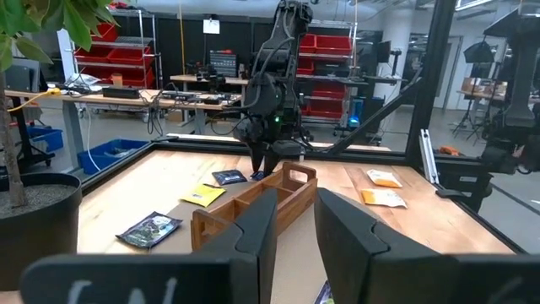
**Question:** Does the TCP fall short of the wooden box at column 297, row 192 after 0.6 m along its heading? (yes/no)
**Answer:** no

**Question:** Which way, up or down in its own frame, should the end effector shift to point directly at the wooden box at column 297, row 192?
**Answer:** down

